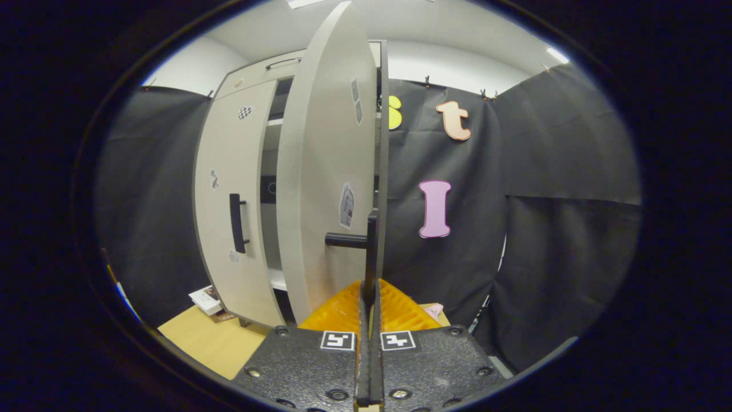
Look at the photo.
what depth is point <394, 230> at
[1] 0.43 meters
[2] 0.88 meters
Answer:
2
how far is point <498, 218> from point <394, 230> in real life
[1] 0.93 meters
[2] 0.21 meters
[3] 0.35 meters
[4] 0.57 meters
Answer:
4
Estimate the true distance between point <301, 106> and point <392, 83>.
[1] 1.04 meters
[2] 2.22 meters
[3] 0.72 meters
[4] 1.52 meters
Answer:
1
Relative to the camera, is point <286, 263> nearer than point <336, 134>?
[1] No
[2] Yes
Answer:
2
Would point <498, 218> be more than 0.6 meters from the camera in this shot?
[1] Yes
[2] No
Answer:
1
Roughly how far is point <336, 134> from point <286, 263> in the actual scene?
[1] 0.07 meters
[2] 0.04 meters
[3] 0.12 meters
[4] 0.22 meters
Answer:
3
